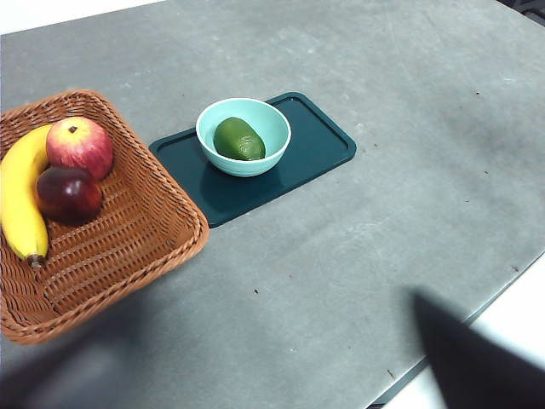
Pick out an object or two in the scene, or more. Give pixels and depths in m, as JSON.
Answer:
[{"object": "pale green bowl", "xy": [269, 125], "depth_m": 0.528}, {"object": "red-orange fruit", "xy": [79, 147], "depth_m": 0.429}, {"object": "banana", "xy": [21, 205], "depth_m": 0.404}, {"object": "wicker basket", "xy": [128, 229], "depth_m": 0.445}, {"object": "dark maroon fruit", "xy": [69, 194], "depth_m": 0.400}, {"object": "dark tray", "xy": [320, 146], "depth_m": 0.570}]

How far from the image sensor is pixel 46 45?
2.151 ft

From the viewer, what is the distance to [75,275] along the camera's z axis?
1.324 ft

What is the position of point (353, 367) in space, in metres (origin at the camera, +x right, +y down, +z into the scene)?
(0.074, 0.162, 0.386)

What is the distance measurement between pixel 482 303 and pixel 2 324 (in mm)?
476

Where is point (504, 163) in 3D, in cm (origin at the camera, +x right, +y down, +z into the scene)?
(34.2, -6.3, 58.9)

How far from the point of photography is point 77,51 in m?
0.653

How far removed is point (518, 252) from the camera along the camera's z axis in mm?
491

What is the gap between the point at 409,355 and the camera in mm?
398

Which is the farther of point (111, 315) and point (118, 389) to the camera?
point (111, 315)

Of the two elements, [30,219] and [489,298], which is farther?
[489,298]

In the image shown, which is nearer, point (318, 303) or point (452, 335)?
point (452, 335)

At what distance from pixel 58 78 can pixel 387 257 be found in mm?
561

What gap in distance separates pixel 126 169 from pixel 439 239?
39.9cm

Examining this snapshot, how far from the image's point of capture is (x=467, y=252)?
1.585ft

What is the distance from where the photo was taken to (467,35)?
0.815m

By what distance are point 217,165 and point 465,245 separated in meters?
0.330

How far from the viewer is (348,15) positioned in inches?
32.12
